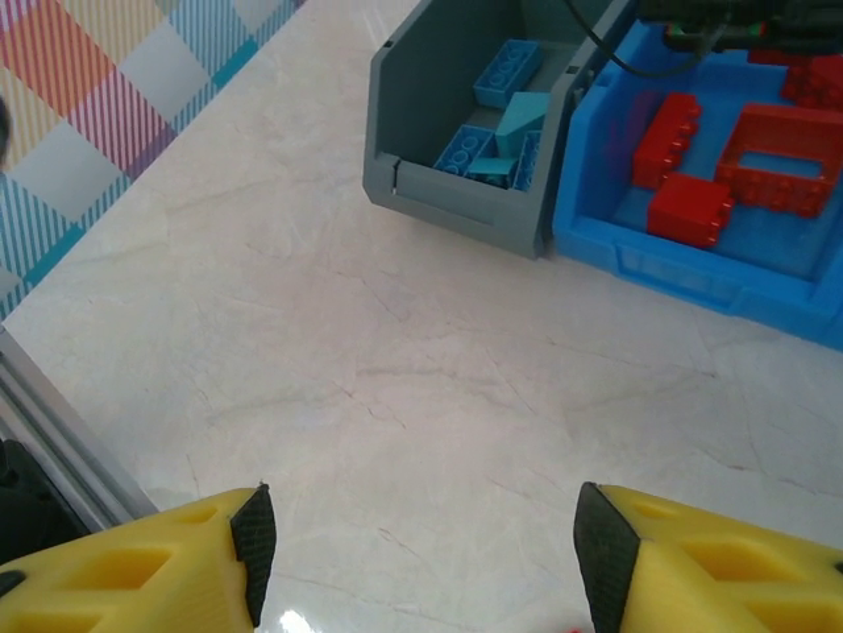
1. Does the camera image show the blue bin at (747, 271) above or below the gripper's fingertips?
In the camera image, the blue bin at (747, 271) is above the gripper's fingertips.
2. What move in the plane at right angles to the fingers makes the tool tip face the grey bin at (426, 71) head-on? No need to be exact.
Approximately 0 centimetres to the right and 7 centimetres up.
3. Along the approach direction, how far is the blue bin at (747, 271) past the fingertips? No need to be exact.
19 centimetres from the fingertips.
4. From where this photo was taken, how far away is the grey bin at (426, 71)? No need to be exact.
It's about 39 centimetres away.
